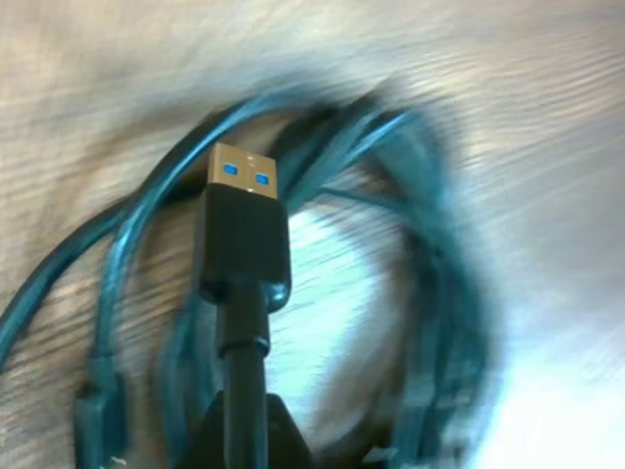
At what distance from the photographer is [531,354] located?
0.242 m

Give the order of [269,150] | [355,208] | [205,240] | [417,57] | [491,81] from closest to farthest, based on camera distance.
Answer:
[205,240], [269,150], [355,208], [417,57], [491,81]

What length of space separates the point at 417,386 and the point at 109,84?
0.141m

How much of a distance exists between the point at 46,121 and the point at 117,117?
18 millimetres

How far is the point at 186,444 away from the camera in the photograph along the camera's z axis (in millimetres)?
131

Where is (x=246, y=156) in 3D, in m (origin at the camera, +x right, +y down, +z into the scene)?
(-0.016, -0.018, 0.119)

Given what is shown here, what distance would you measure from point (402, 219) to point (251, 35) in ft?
0.269

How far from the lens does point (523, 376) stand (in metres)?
0.239

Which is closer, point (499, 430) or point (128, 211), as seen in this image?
point (128, 211)

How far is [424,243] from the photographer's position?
0.189m

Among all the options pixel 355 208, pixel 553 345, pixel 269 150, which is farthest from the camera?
pixel 553 345

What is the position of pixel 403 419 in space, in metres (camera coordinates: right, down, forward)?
(0.031, 0.064, 0.181)

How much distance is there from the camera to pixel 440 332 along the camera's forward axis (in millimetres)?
189

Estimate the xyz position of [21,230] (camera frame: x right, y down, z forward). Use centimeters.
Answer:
(-6.9, -0.1, 11.3)

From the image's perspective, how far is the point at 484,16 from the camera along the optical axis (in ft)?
0.723

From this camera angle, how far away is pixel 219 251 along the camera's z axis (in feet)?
0.316

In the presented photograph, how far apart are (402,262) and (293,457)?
0.128m

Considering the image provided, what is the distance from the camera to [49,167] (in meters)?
0.117

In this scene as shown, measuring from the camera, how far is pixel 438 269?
0.190 metres

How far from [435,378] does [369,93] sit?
4.04 inches

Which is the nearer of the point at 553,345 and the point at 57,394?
the point at 57,394

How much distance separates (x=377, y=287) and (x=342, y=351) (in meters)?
0.026

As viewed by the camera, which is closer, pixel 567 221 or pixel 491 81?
pixel 491 81
